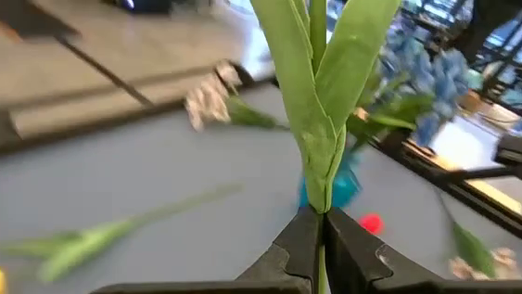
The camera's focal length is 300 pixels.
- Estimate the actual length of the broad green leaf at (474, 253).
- around 4.2 in
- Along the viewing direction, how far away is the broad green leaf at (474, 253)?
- around 20.5 in
